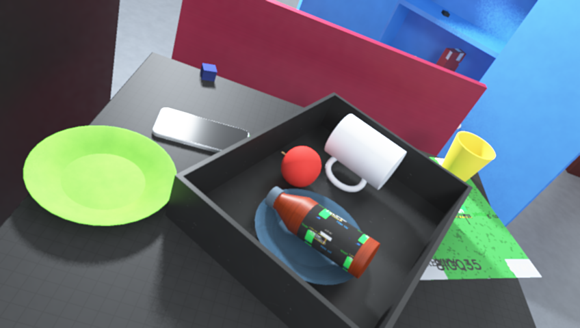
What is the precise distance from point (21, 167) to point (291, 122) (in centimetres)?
41.6

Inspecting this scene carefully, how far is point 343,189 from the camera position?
2.348 feet

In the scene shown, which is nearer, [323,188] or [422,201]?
[323,188]

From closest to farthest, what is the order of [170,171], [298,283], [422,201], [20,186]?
[298,283], [170,171], [20,186], [422,201]

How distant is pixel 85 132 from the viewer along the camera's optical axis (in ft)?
1.955

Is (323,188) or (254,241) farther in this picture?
(323,188)

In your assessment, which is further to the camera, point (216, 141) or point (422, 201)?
point (422, 201)

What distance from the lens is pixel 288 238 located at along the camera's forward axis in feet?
1.954

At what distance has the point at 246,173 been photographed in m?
0.671

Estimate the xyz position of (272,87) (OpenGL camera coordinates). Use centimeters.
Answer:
(-4.5, 19.7, -109.8)

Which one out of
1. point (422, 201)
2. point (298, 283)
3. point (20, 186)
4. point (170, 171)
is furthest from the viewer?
point (422, 201)

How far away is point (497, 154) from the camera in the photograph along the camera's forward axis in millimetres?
1606

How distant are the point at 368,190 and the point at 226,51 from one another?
0.532 metres

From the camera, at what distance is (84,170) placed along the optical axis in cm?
56.5

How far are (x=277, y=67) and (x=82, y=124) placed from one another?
0.468 m

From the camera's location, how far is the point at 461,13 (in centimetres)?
168.2

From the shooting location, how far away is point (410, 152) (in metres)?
0.763

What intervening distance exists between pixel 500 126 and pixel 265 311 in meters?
1.358

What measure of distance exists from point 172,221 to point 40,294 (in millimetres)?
168

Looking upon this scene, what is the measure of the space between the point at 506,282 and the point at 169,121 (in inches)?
23.79

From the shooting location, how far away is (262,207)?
602 millimetres

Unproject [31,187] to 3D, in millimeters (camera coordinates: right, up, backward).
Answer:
(-301, -27, -499)

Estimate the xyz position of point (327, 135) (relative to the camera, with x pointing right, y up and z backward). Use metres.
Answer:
(0.072, 0.055, -0.829)
